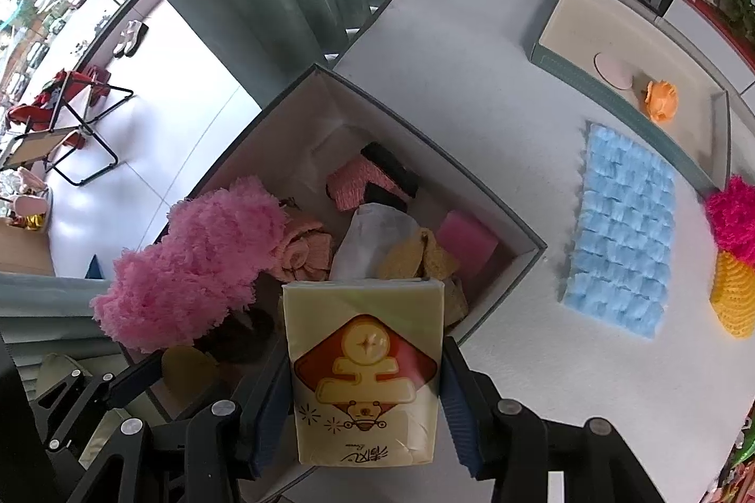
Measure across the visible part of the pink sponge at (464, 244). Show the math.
True size ≈ 4.3 cm
Edges: (440, 224), (487, 263)
Apparent size = √((487 − 440)² + (263 − 224)²) = 61 px
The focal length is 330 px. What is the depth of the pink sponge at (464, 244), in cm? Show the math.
Depth = focal length × true size / apparent size = 330 × 4.3 / 61 = 23.3 cm
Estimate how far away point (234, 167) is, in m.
0.22
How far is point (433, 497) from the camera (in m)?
0.25
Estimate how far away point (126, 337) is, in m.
0.17
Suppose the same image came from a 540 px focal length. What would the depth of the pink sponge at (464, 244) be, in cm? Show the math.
Depth = focal length × true size / apparent size = 540 × 4.3 / 61 = 38.1 cm
